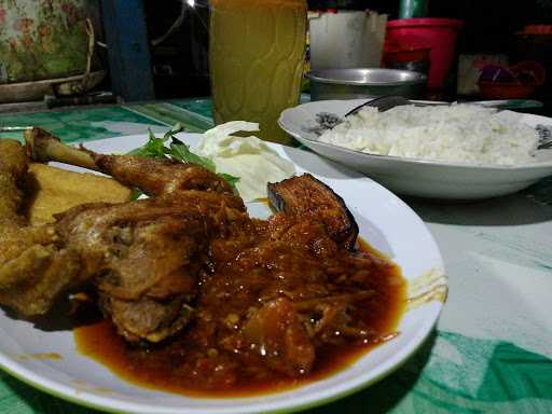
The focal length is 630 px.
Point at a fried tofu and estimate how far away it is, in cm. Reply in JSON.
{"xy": [67, 191], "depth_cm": 35.4}
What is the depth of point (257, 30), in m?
0.46
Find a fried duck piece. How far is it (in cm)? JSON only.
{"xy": [127, 167], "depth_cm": 35.1}
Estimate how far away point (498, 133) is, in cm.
40.9
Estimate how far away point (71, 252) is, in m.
0.26
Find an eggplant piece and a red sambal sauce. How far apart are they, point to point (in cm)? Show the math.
Eggplant piece: pixel (315, 206), depth ≈ 32.9 cm
Red sambal sauce: pixel (265, 317), depth ≈ 25.3 cm
Offset across the image ≈ 5.1 cm
Depth offset = 32.9 − 25.3 = 7.6 cm
Total distance = √(offset across the image² + depth offset²) = √(5.1² + 7.6²) = 9.2 cm
